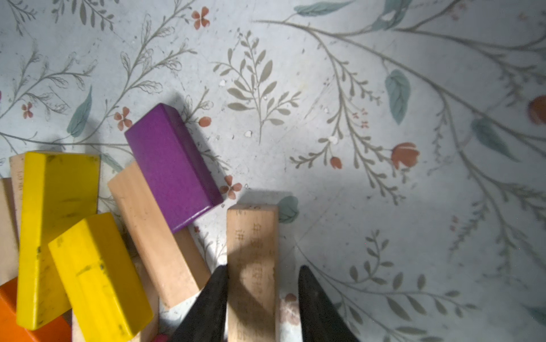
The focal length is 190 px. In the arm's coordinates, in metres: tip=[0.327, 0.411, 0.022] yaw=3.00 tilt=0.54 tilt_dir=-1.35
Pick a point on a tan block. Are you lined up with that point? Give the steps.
Tan block: pixel (253, 230)
Where the gripper would land: (265, 277)
Gap right in the picture ≈ -0.004 m
Gap up in the picture ≈ 0.024 m
Picture right, in the arm's axes = (cos(yaw), sin(yaw)) = (cos(3.00), sin(3.00)) = (-0.990, 0.141)
Picture up, in the arm's axes = (-sin(yaw), cos(yaw)) = (-0.141, -0.990)
Move = gap right × picture right + gap up × picture up = -0.004 × (-0.990, 0.141) + 0.024 × (-0.141, -0.990) = (0.001, -0.024) m
Goal = tip + move = (0.327, 0.411) + (0.001, -0.024) = (0.328, 0.387) m
Length of the move = √(0.001² + (-0.024)²) = 0.024 m
Lined up (within 0.02 m)? 0.024 ≥ 0.02, so no
